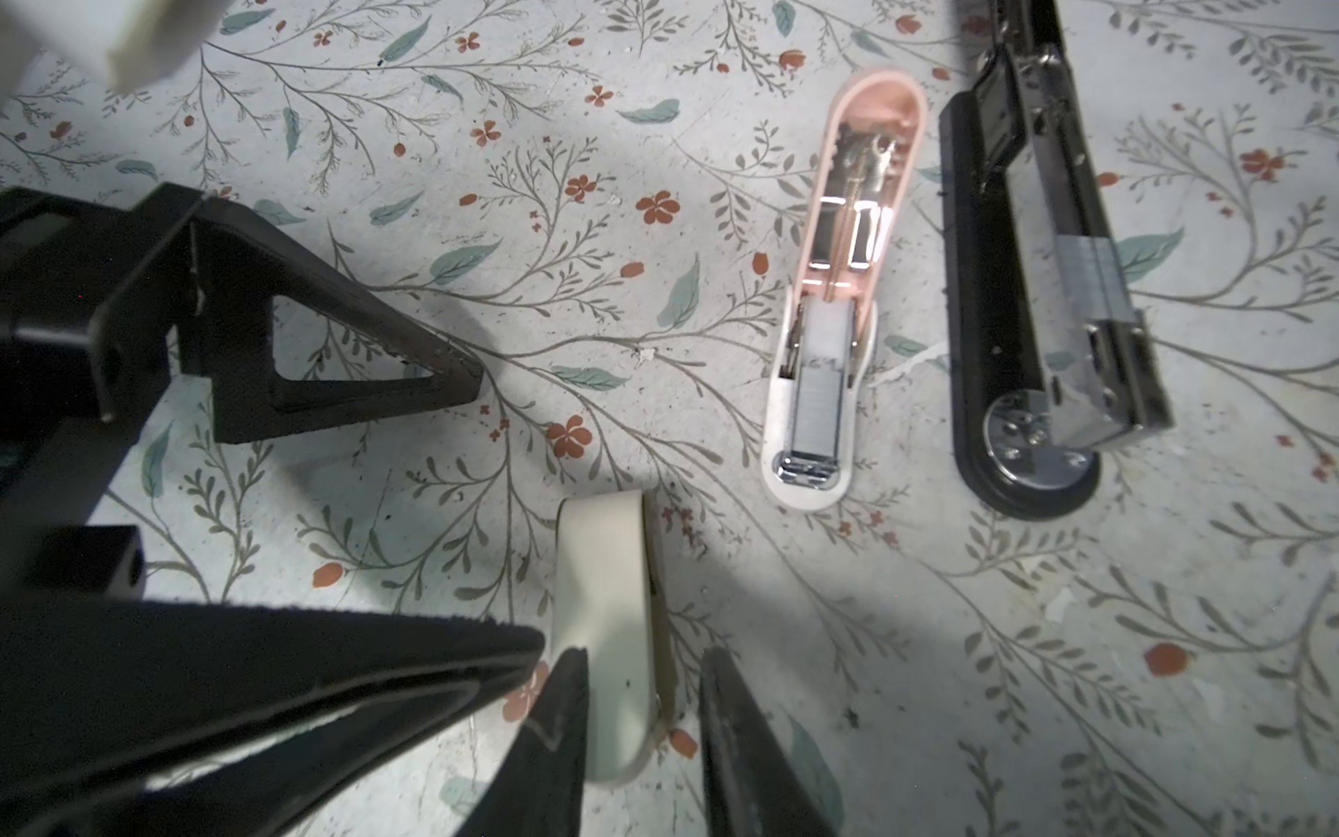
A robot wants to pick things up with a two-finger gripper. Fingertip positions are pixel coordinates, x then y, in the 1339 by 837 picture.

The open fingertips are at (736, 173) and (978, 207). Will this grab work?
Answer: Yes

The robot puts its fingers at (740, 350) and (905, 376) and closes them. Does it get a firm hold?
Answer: Yes

